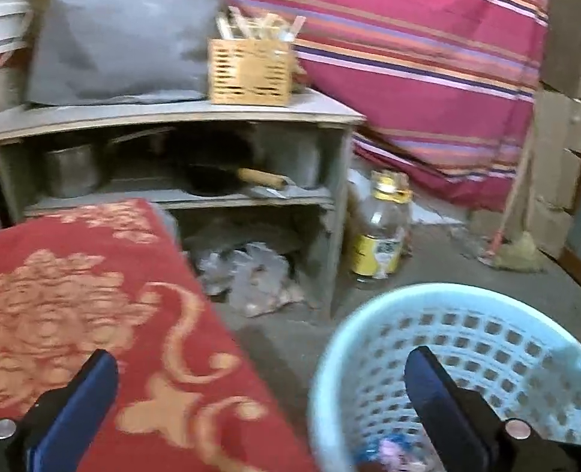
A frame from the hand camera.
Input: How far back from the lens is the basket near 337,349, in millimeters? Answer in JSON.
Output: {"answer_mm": 223}
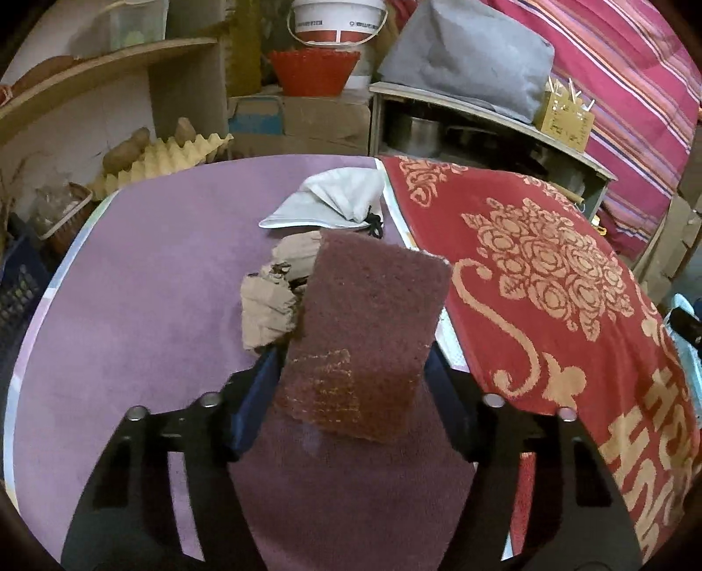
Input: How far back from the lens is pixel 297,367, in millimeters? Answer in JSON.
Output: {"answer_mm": 105}
